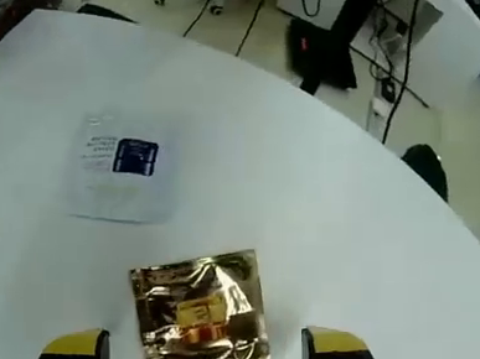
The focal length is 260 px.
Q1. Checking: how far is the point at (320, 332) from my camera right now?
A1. Around 0.09m.

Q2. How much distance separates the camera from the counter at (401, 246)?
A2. Close to 0.15m.

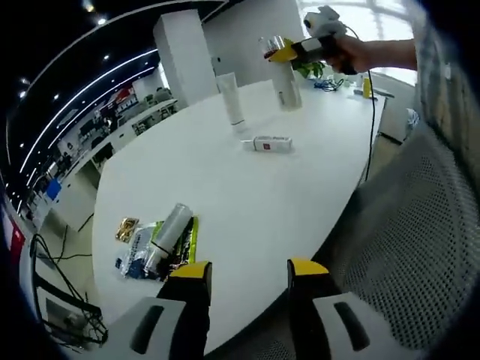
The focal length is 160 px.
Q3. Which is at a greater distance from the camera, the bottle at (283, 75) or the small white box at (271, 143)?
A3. The small white box.

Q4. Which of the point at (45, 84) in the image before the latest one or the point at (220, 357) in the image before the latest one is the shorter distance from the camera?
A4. Closer: the point at (220, 357) in the image before the latest one

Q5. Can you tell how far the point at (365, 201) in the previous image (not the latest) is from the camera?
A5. 0.16m.

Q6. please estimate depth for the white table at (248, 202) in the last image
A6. The white table at (248, 202) in the last image sits about 0.26m away.

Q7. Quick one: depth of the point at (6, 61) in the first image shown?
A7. It's about 0.14m away.

